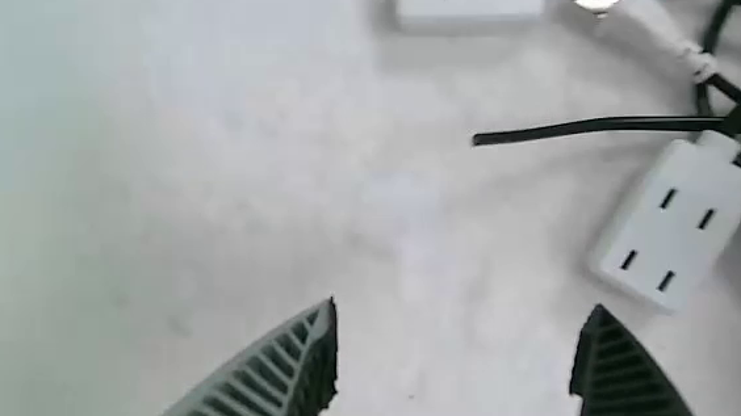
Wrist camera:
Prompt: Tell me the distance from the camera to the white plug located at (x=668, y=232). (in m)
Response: 0.187

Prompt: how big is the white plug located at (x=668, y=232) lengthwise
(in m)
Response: 0.057

